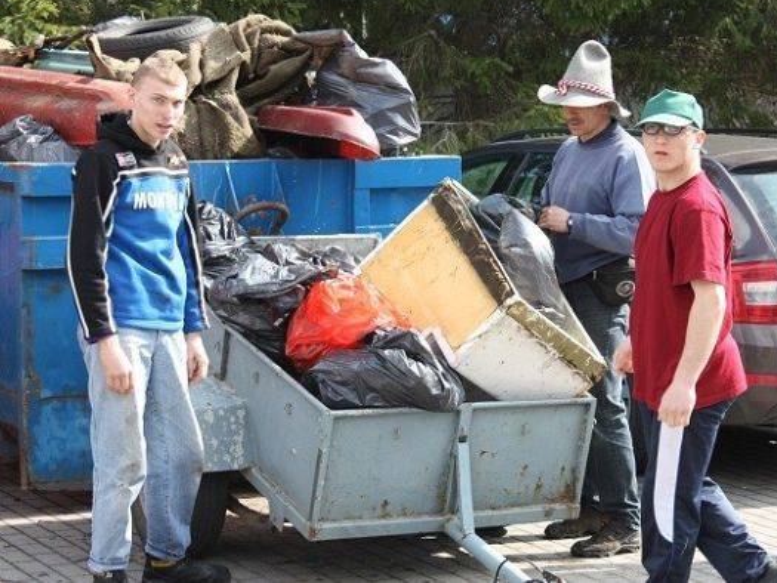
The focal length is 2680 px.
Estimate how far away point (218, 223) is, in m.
11.371
